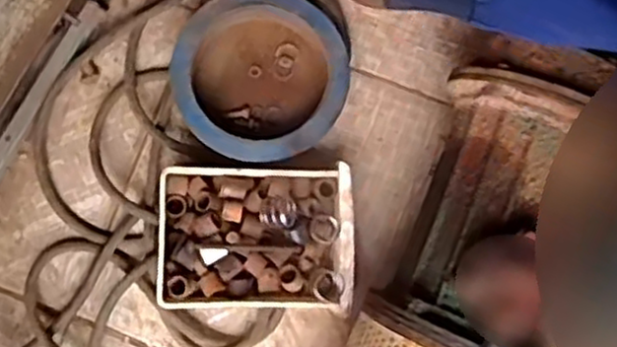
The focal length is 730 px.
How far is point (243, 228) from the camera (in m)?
0.608
